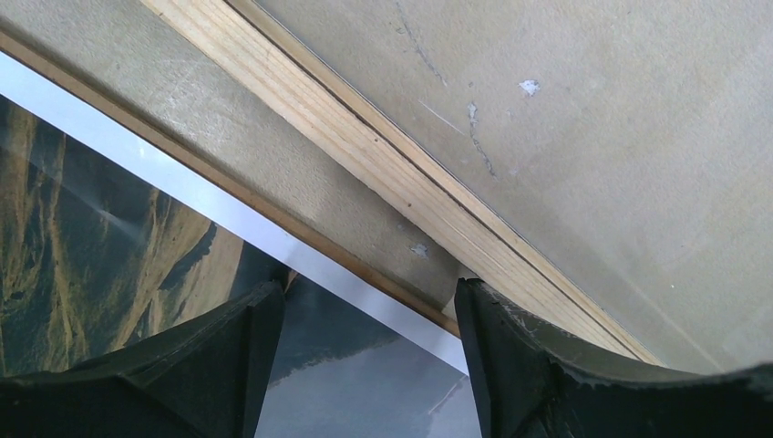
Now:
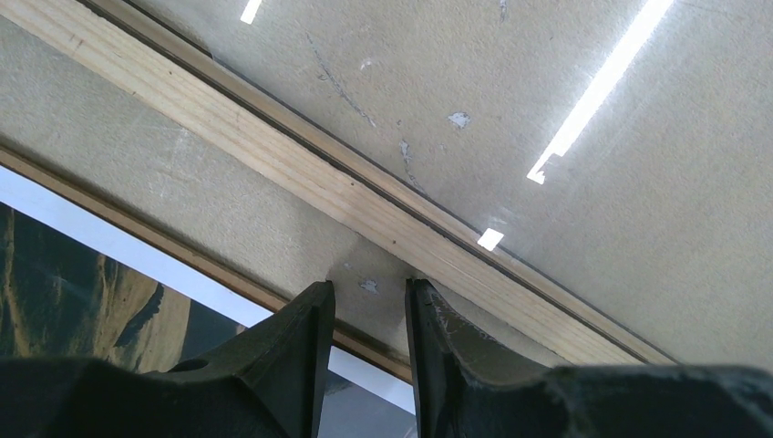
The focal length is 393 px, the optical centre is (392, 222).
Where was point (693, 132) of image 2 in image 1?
[749, 120]
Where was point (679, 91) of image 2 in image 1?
[744, 78]
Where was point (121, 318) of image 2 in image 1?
[166, 262]
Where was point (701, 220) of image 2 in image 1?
[742, 207]
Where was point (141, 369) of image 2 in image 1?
[185, 315]
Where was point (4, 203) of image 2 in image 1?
[56, 128]
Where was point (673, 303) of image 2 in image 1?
[703, 286]
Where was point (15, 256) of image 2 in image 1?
[63, 190]
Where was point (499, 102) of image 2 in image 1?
[570, 73]
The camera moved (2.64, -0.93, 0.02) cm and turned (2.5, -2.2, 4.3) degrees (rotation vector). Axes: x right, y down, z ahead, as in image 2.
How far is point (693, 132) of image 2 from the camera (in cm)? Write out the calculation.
In image 1: (749, 120)
Lens distortion: small
Corrected for the turn = (749, 120) rotated by (-2.5, 2.2, -4.3) degrees = (765, 107)
Shift in x = 765 - 693 = 72 px
Pixels from centre = 765 - 392 = 373 px
Depth = (focal length × move right - pixels from centre × move ahead) / shift = (393 × 2.64 - 373 × 0.02) / 72 = (1037.52 - 7.46) / 72 = 1030.06 / 72 = 14.3 cm
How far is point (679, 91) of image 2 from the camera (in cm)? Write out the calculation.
In image 1: (744, 78)
Lens distortion: small
Corrected for the turn = (744, 78) rotated by (-2.5, 2.2, -4.3) degrees = (754, 66)
Shift in x = 754 - 679 = 75 px
Pixels from centre = 754 - 392 = 362 px
Depth = (focal length × move right - pixels from centre × move ahead) / shift = (393 × 2.64 - 362 × 0.02) / 75 = (1037.52 - 7.24) / 75 = 1030.28 / 75 = 13.7 cm
